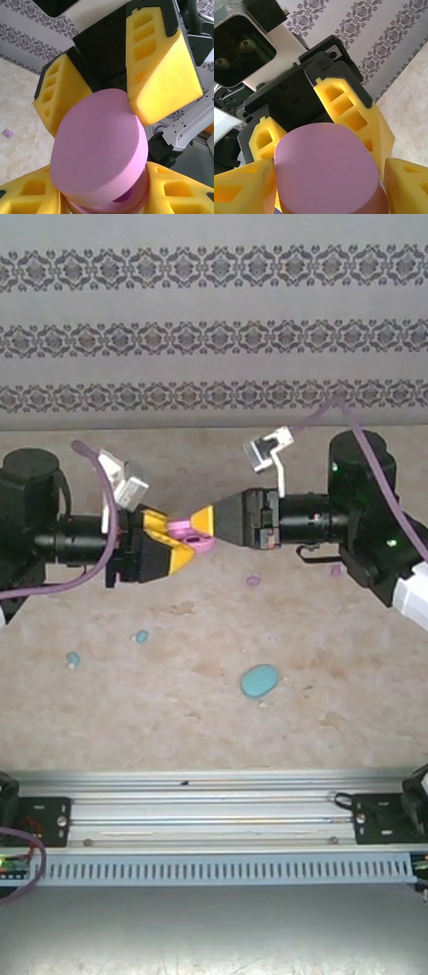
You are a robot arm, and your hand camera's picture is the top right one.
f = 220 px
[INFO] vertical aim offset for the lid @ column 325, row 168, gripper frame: up by 7 millimetres
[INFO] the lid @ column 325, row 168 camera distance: 84 millimetres
